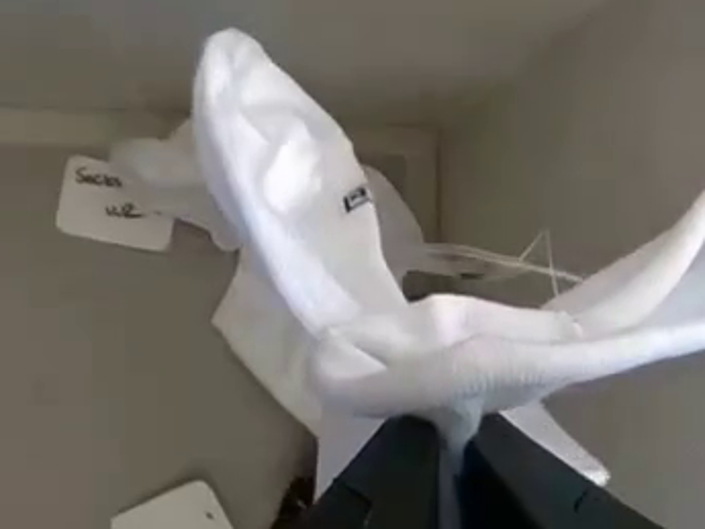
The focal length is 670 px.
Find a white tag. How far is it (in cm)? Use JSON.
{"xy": [111, 213], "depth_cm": 29.6}
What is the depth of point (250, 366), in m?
0.302
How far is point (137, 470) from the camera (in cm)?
30.2
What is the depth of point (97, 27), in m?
0.228
